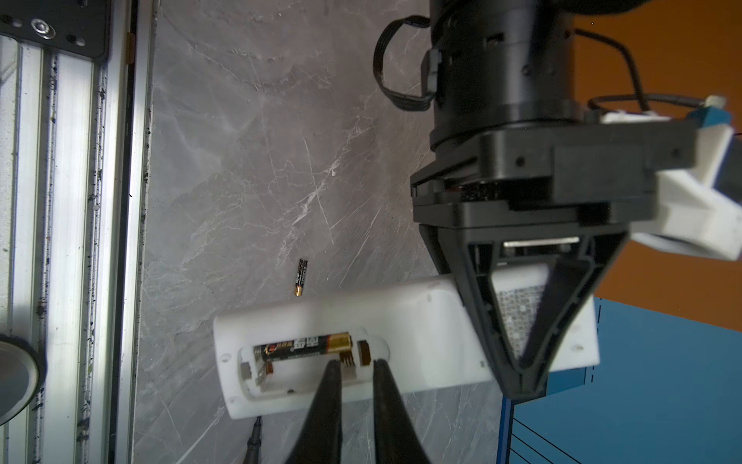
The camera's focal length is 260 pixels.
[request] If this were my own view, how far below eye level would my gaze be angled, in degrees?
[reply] Approximately 56 deg.
